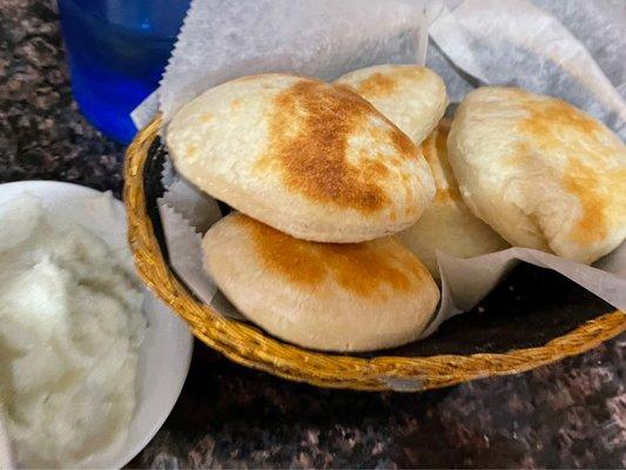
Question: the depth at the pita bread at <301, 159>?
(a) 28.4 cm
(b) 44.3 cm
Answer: (b)

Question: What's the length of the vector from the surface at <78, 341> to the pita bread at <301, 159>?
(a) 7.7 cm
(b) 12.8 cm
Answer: (b)

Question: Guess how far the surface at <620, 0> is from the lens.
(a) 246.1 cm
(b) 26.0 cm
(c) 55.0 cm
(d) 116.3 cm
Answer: (c)

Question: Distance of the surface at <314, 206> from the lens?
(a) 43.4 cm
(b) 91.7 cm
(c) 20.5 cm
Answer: (a)

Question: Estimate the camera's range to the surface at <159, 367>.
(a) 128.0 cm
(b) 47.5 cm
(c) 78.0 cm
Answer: (b)

